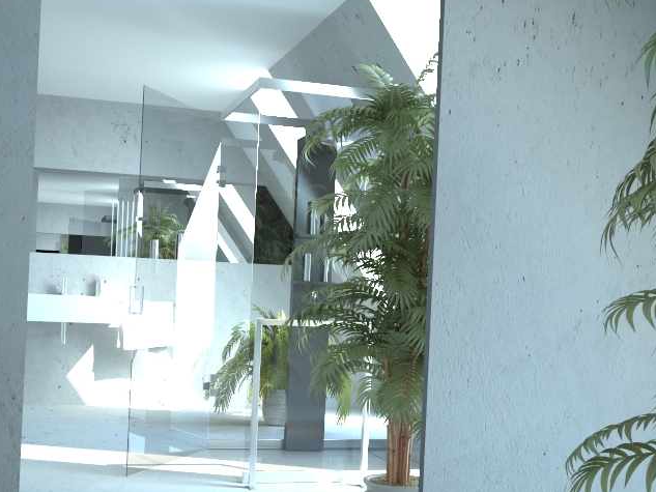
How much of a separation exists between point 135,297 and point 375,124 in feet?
2.69

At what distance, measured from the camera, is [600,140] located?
2.80 meters

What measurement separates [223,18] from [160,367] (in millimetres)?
943

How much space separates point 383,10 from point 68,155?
0.96 meters

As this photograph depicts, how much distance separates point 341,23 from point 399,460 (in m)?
1.23

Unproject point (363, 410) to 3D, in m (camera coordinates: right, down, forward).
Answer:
(0.10, 0.46, 2.55)

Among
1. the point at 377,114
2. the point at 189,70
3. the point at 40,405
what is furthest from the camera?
the point at 377,114

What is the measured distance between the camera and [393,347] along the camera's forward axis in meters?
2.59

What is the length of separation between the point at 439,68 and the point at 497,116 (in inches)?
8.6

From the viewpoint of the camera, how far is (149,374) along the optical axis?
238cm

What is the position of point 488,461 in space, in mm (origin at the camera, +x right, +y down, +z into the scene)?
(464, 624, 2650)

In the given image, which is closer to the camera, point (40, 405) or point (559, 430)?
point (40, 405)

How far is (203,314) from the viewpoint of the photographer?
7.96ft

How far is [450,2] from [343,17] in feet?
1.05

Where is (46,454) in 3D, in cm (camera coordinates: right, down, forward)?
(-72, 53, 229)

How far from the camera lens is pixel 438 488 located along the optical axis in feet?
8.53

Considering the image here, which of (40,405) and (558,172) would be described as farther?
(558,172)

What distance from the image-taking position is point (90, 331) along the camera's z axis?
2335 millimetres

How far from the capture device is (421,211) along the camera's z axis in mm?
2628

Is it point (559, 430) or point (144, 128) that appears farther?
point (559, 430)

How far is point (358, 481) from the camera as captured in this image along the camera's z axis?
8.35 ft

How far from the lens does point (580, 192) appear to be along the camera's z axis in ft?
9.08

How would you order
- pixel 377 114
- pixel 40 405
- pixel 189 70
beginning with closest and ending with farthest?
1. pixel 40 405
2. pixel 189 70
3. pixel 377 114
